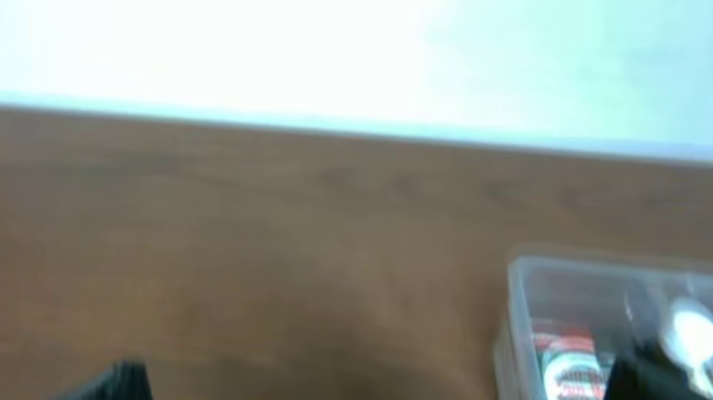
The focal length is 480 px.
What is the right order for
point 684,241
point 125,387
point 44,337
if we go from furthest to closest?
point 684,241, point 44,337, point 125,387

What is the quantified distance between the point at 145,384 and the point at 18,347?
0.377 m

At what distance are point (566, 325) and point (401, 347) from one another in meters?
0.143

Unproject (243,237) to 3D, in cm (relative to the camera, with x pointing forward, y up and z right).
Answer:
(49.1, -3.9, -11.5)

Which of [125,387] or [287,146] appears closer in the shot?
[125,387]

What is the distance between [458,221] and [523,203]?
0.297 ft

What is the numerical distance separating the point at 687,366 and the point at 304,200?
377 millimetres

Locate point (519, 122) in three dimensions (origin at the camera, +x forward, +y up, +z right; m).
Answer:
(0.628, 0.102, 0.215)

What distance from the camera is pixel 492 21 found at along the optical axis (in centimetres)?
54.3

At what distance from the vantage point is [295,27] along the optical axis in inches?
22.04

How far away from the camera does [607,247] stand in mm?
508

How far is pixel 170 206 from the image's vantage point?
519mm

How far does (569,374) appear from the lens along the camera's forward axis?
32.0 centimetres

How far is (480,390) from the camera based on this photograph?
37.7cm

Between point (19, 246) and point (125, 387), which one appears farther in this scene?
point (19, 246)

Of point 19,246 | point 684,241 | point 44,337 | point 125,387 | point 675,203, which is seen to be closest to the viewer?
point 125,387

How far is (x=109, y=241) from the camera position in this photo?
475 millimetres

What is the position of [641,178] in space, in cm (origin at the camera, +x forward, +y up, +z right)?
(60.7, 2.8, 36.9)

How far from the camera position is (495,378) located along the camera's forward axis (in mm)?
386

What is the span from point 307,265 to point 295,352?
0.314 feet

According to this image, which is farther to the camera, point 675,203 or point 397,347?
point 675,203

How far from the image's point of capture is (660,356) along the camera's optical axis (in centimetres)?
31.1

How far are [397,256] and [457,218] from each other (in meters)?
0.093
